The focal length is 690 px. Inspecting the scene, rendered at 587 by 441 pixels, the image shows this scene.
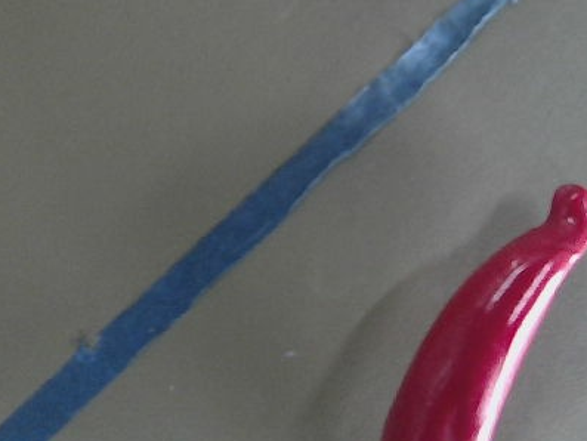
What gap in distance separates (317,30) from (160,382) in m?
0.088

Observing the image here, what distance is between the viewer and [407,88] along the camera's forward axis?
15.9 cm

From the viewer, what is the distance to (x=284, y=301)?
16.1 centimetres

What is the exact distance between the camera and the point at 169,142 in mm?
159

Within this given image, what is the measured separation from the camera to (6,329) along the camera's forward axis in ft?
0.526

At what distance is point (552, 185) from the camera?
0.532 ft

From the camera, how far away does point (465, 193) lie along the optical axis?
0.529 feet

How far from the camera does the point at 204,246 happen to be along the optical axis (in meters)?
0.160

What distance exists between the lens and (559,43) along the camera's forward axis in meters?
0.160

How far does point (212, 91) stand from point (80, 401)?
7.6 centimetres

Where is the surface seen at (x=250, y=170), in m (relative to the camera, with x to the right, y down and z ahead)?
(-0.010, -0.011, 0.159)

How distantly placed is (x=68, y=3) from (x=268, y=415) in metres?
0.103

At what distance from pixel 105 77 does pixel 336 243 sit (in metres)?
0.064

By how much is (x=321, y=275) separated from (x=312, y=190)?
2.0 cm

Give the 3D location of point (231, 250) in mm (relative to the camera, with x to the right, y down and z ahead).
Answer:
(-14, 7, 160)

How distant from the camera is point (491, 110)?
16.1cm

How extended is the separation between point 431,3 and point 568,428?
10.8 cm

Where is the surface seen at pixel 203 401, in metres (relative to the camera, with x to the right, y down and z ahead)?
(-0.021, 0.042, 0.161)
